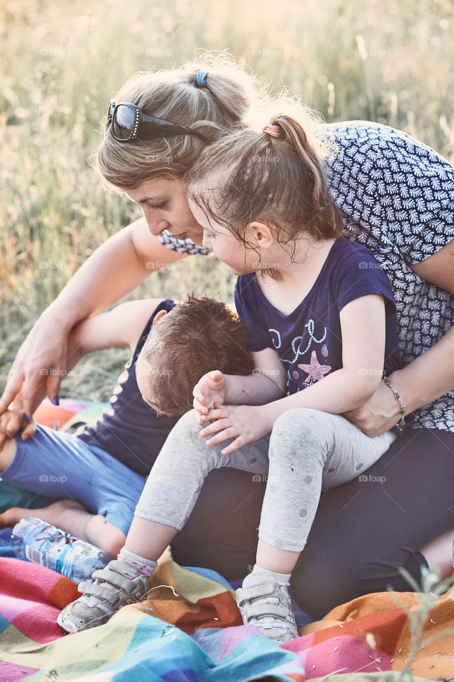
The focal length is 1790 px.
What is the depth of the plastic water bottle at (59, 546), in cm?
296.8
